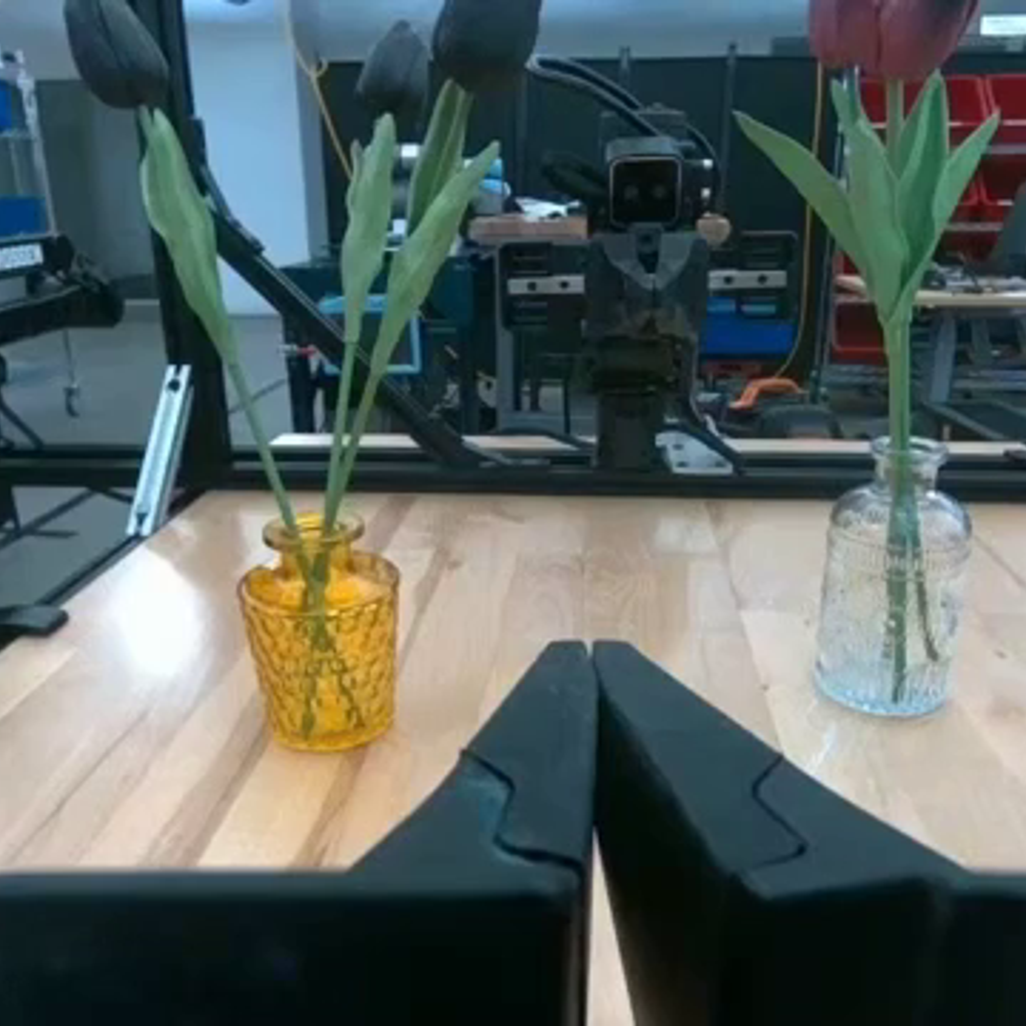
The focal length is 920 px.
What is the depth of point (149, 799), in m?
0.384
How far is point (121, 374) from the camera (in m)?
4.527
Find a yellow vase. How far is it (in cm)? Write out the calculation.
Pixel: (320, 599)
Endpoints: (319, 517), (319, 750)
Apparent size = 750 - 517 = 233 px
Physical size ≈ 10.5 cm
Distance from the camera = focal length · physical size / apparent size = 920 · 10.5 / 233 = 41.5 cm
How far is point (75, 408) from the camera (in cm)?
402.6
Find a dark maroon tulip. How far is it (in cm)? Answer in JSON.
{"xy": [904, 47], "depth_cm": 35.6}
